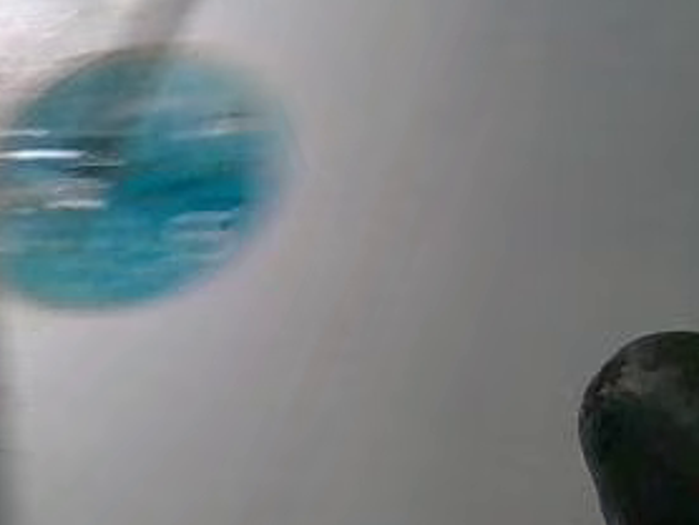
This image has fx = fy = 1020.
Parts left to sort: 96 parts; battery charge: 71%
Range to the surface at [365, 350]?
Roughly 13.1 inches.

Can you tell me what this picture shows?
A blurry blue oval patch with pale and dark streaks sits on a plain greyish surface, with a dark rounded tip poking in at the lower right.

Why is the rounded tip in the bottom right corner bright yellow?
It's not yellow; it's dark, nearly black.

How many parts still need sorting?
96 parts

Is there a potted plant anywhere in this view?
No, there is no potted plant in view.

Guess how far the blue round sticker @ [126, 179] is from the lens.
Somewhere near 9.7 inches.

